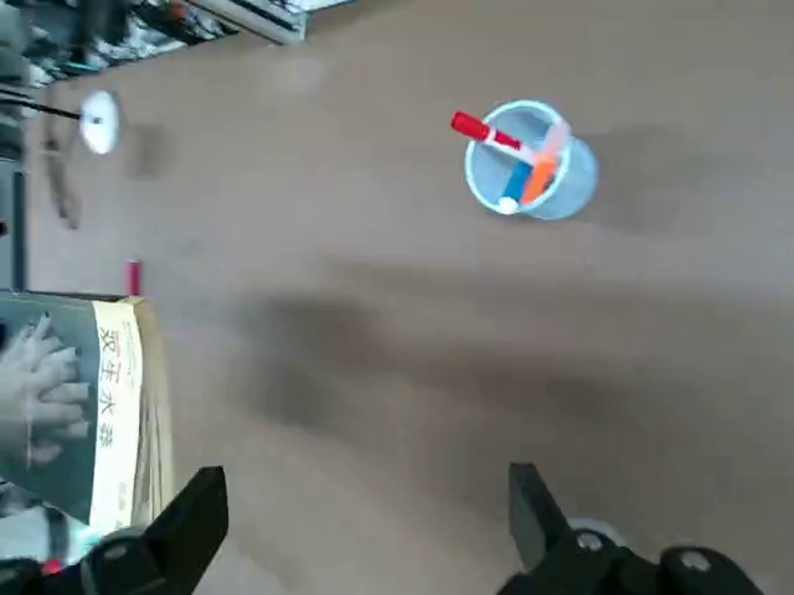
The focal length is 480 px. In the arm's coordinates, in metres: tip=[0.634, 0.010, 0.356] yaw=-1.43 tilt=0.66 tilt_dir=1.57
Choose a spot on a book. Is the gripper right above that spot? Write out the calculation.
Book: at (76, 408)
Where the gripper would land: (626, 349)
Gap right in the picture: about -0.339 m
Gap up in the picture: about -0.038 m
Picture right, in the arm's axes = (cos(yaw), sin(yaw)) = (cos(-1.43), sin(-1.43)) = (0.140, -0.990)
Picture up, in the arm's axes = (-sin(yaw), cos(yaw)) = (0.990, 0.140)
Move = gap right * picture right + gap up * picture up = -0.339 * (0.140, -0.990) + (-0.038) * (0.990, 0.140) = (-0.085, 0.330) m
Target = tip + move = (0.634, 0.010) + (-0.085, 0.330) = (0.549, 0.340) m
Distance to move = sqrt((-0.085)^2 + 0.330^2) = 0.341 m
Lined up (within 0.02 m)? 0.341 >= 0.02, so no
